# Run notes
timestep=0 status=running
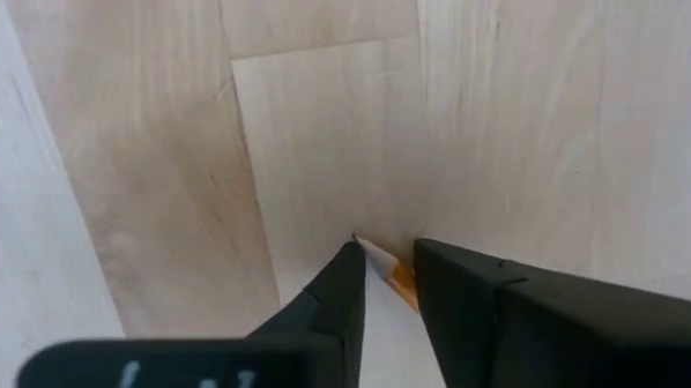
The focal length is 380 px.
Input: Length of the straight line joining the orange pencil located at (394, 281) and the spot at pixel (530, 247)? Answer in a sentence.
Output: In the real scene, the orange pencil located at (394, 281) and the spot at pixel (530, 247) are separated by 3.7 cm, point to point.
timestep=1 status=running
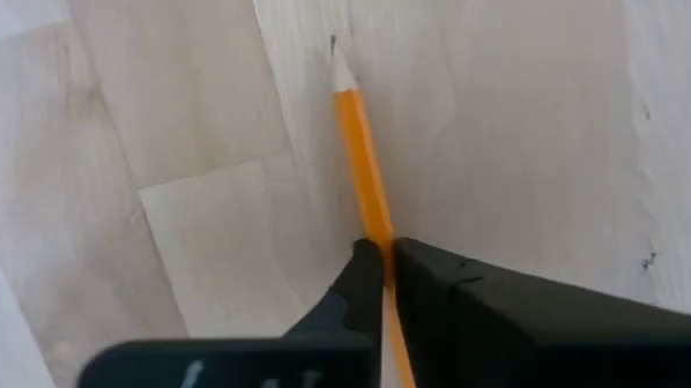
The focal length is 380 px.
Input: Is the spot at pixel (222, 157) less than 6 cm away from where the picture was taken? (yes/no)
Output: no
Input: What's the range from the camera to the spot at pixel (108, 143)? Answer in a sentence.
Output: Seen from the camera, the spot at pixel (108, 143) lies at a depth of 10.1 cm.
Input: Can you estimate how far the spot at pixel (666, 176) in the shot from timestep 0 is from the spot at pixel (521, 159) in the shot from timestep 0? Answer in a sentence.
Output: The vector from the spot at pixel (521, 159) in the shot from timestep 0 to the spot at pixel (666, 176) in the shot from timestep 0 has a length of 4.0 cm.
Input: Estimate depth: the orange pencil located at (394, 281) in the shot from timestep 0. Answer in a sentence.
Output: The distance from the camera to the orange pencil located at (394, 281) in the shot from timestep 0 is 9.9 cm.
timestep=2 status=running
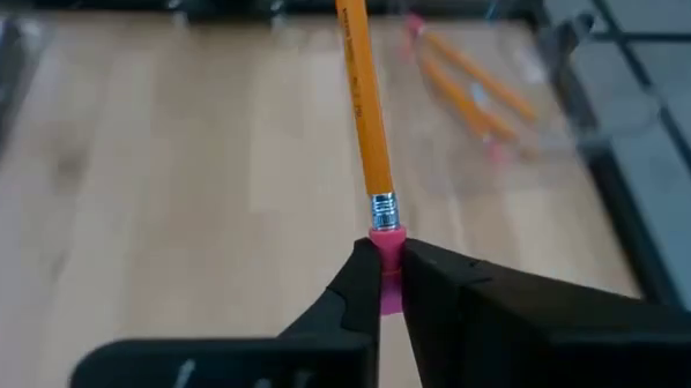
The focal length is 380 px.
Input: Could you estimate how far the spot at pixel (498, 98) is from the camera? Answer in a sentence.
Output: The spot at pixel (498, 98) has a depth from the camera of 41.3 cm.
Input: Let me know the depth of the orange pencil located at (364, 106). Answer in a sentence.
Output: The z-distance from the camera to the orange pencil located at (364, 106) is 10.1 cm.
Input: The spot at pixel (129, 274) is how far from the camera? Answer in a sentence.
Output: The spot at pixel (129, 274) lies at roughly 29.7 cm from the camera.
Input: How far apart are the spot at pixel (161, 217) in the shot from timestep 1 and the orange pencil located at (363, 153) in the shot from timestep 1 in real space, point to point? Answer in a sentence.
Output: In the real scene, the spot at pixel (161, 217) in the shot from timestep 1 and the orange pencil located at (363, 153) in the shot from timestep 1 are separated by 5.9 cm, point to point.
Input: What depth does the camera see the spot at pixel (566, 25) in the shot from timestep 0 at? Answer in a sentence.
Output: The estimated depth of the spot at pixel (566, 25) in the shot from timestep 0 from the camera is 8.2 cm.
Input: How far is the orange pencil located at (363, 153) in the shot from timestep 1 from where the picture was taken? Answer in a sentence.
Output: The orange pencil located at (363, 153) in the shot from timestep 1 appears at a camera distance of 9.9 cm.
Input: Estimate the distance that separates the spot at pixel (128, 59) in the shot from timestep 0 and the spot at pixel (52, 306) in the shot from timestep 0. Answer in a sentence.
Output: Between the spot at pixel (128, 59) in the shot from timestep 0 and the spot at pixel (52, 306) in the shot from timestep 0, the distance is 6.7 cm.
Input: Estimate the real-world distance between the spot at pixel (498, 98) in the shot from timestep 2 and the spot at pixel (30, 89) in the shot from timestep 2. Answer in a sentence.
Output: Measured point to point, the spot at pixel (498, 98) in the shot from timestep 2 and the spot at pixel (30, 89) in the shot from timestep 2 are 47.7 cm apart.
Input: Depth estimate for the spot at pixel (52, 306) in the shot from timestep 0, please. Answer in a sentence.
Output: The distance between the lens and the spot at pixel (52, 306) in the shot from timestep 0 is 9.6 cm.
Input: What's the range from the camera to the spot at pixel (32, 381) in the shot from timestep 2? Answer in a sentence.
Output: The range from the camera to the spot at pixel (32, 381) in the shot from timestep 2 is 25.9 cm.
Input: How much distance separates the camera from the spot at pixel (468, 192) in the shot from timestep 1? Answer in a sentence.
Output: The range from the camera to the spot at pixel (468, 192) in the shot from timestep 1 is 10.0 cm.
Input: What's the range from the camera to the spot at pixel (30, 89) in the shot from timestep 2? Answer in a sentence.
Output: The z-distance from the camera to the spot at pixel (30, 89) in the shot from timestep 2 is 36.6 cm.
